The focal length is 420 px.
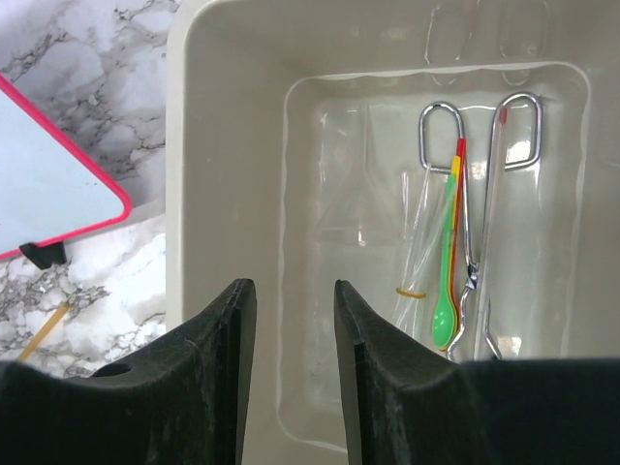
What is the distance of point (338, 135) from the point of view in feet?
1.035

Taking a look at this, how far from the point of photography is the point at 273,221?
284 mm

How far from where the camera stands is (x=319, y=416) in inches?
13.18

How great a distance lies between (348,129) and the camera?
0.313 meters

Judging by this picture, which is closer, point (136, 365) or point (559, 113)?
point (136, 365)

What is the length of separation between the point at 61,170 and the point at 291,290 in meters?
0.195

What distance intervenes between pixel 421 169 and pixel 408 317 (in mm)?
107

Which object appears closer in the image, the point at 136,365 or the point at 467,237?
the point at 136,365

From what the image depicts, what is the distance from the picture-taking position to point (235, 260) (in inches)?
9.62

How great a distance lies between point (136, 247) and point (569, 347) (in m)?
0.351

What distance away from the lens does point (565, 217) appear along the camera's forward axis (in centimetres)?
25.3

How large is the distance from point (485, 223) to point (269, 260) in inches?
5.81

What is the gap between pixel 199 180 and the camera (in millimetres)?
208

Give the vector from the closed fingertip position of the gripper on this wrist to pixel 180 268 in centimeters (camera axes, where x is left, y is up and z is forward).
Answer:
(5.6, 0.2, 5.3)

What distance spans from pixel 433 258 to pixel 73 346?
37.2 centimetres

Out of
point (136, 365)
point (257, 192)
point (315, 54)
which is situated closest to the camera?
point (136, 365)

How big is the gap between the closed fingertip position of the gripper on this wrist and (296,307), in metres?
0.177

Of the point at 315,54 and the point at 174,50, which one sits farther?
the point at 315,54

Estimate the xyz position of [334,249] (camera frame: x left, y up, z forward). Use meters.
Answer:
(-0.019, -0.013, 0.324)

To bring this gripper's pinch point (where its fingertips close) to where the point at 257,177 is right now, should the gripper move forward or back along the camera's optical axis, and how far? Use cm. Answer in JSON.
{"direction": "forward", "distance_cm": 11.0}

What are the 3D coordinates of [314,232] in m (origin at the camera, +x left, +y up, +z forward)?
(-0.003, 0.000, 0.327)

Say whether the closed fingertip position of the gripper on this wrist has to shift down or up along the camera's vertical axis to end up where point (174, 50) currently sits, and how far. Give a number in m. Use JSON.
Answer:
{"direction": "up", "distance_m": 0.104}

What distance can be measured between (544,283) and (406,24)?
0.183 m

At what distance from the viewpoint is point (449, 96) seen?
28.5 cm

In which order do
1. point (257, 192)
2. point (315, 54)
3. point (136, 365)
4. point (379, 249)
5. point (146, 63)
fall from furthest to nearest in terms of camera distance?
point (146, 63)
point (379, 249)
point (257, 192)
point (315, 54)
point (136, 365)

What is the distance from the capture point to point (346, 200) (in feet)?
1.042

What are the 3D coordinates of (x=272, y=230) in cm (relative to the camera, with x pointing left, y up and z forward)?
(2.5, 0.2, 28.5)
